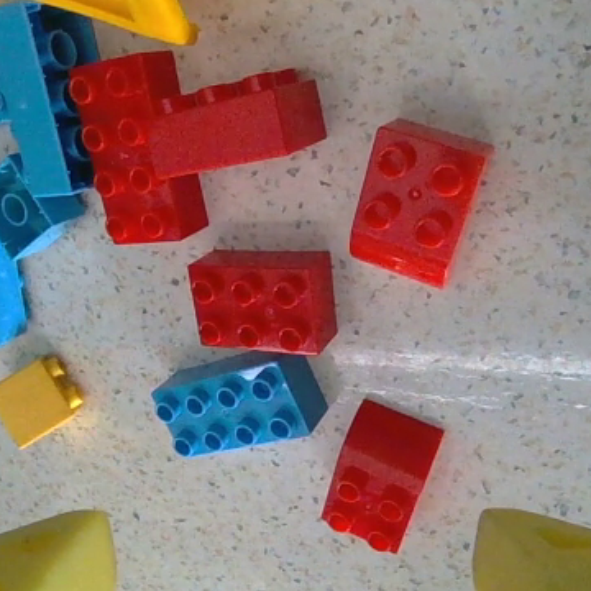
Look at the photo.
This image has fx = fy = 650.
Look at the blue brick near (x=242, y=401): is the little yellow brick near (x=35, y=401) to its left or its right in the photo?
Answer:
Left.
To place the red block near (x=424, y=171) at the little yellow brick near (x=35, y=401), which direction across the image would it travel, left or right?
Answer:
Left.
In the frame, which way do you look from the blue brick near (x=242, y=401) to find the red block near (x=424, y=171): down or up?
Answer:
Up.
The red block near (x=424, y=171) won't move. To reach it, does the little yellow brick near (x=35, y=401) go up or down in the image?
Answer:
Up.
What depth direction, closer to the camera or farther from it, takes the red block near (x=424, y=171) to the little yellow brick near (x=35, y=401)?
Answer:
Farther.
